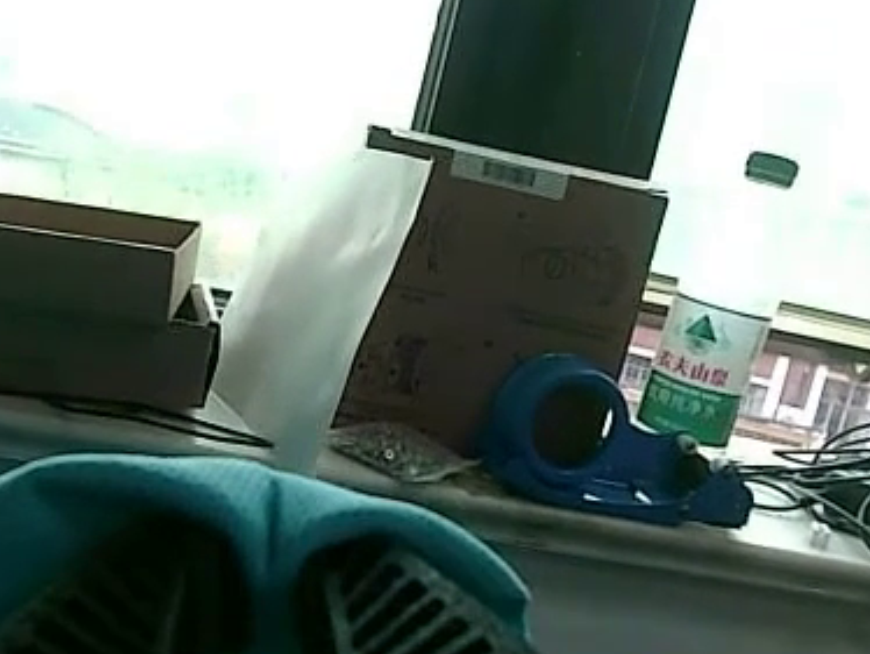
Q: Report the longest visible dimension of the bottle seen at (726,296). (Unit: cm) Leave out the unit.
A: 16.3
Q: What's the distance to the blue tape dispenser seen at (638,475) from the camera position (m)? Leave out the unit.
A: 0.581
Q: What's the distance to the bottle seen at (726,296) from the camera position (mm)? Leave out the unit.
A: 595
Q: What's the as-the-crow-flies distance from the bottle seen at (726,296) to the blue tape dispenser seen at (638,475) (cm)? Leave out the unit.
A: 11.3
